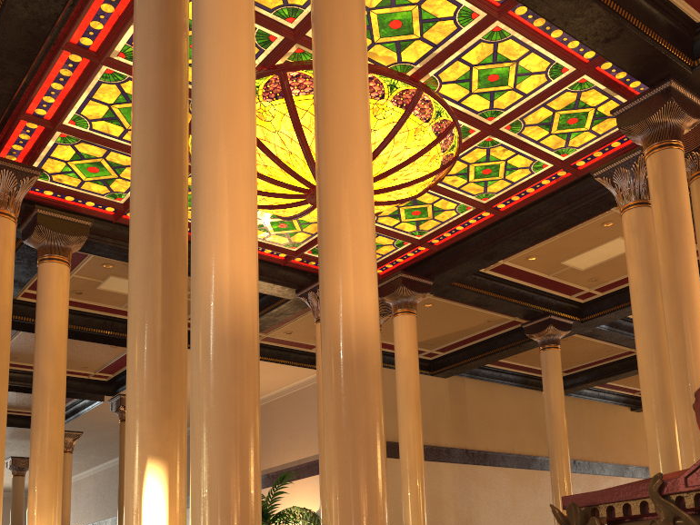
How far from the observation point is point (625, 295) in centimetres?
1352

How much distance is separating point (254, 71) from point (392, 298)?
24.0 ft

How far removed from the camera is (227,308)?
13.3ft

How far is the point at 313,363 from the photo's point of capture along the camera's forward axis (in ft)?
52.9

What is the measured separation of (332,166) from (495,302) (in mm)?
8498

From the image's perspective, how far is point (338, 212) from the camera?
483cm

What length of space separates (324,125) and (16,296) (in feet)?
30.4

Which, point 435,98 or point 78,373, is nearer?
point 435,98

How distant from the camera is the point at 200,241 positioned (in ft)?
13.9

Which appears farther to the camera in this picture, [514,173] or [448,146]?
[514,173]

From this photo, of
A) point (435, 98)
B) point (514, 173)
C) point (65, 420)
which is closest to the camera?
point (435, 98)

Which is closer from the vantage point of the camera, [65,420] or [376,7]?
[376,7]

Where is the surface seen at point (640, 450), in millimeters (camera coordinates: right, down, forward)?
(8141, 5104, 21068)

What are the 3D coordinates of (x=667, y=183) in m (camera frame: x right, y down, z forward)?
(2.99, -0.74, 7.66)

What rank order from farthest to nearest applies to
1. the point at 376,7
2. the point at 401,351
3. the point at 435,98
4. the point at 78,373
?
the point at 78,373 → the point at 401,351 → the point at 435,98 → the point at 376,7

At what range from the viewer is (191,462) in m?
3.83

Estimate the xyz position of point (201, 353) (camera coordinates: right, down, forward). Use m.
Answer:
(-0.74, 0.46, 3.98)

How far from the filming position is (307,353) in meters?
16.0

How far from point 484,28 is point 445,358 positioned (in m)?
10.1

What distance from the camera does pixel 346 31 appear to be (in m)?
5.32

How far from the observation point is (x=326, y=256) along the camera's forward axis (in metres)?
4.77

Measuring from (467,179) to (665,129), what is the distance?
2.63 metres

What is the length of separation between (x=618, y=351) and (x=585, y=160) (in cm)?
852
